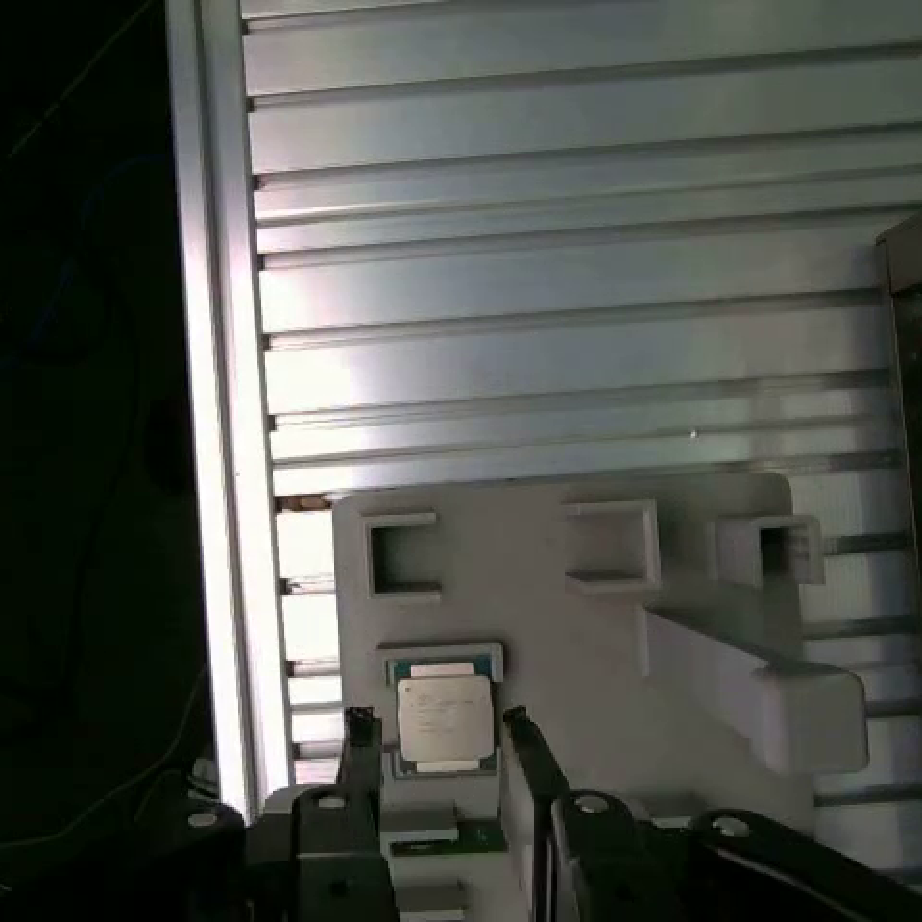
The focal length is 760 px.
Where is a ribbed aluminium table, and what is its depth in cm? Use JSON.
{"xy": [534, 289], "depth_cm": 36.7}
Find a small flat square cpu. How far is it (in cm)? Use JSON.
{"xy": [448, 727], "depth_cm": 34.2}
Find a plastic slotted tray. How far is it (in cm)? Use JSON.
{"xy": [515, 579], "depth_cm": 35.7}
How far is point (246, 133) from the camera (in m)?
0.373
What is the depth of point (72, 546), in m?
1.191
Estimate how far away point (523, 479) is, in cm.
36.5
